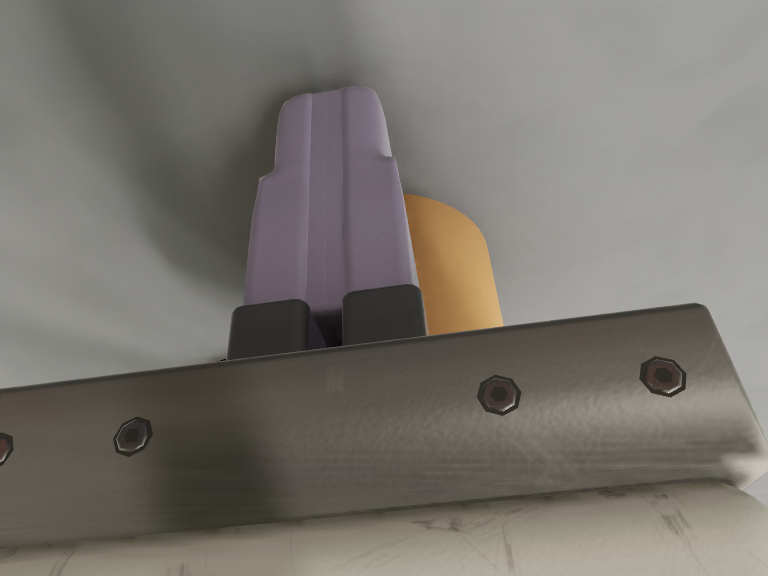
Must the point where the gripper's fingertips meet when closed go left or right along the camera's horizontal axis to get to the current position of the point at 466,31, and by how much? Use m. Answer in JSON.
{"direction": "right", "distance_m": 0.025}

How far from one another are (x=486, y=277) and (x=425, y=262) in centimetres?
2.2

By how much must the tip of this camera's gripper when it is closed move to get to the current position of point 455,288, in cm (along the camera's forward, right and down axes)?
(1.0, 2.6, 2.9)

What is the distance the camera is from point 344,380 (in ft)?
0.221

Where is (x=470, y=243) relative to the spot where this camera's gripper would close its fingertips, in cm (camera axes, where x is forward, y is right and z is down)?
(2.6, 3.2, 1.7)

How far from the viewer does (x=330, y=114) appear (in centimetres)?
10.8

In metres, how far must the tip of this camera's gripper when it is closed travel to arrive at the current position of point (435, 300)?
0.038

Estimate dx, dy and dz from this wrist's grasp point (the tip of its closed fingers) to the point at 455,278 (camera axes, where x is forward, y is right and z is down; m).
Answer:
(0.012, 0.026, 0.026)

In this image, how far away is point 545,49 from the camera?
0.389 feet

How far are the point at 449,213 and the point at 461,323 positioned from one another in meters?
0.036

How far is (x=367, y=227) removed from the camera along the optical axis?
0.089 meters

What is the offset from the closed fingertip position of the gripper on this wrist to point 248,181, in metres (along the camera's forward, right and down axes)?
(0.016, -0.026, 0.002)

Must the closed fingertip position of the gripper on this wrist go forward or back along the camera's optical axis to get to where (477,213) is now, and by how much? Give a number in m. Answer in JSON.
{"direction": "forward", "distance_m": 0.031}

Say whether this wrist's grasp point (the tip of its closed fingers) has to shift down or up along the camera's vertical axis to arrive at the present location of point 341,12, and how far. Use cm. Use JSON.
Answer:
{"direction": "up", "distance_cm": 2.4}

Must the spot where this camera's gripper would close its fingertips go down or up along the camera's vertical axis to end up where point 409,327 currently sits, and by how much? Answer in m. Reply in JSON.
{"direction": "down", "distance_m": 0.034}

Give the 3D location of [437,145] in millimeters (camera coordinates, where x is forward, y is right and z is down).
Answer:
(138, 13, -35)

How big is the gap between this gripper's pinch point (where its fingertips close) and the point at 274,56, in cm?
2.6

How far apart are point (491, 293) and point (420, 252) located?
2.5cm

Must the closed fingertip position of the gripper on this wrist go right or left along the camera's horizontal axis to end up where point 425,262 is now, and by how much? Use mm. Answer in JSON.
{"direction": "right", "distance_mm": 19}

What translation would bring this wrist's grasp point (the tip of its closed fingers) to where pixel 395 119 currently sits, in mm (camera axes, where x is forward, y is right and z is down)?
(3, 11, -10)
